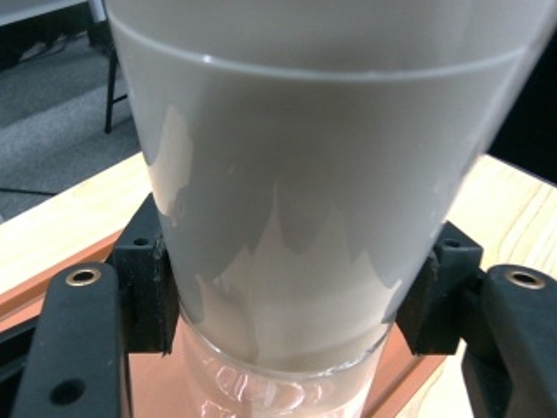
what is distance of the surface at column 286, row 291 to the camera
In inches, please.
3 inches.
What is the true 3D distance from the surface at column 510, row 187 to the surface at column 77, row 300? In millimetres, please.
470 millimetres.
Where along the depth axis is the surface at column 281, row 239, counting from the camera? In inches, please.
2 inches.
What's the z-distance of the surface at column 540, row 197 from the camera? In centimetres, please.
42 centimetres.
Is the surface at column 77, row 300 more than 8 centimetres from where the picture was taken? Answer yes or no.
No.
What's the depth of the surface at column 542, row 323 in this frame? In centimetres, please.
7 centimetres.
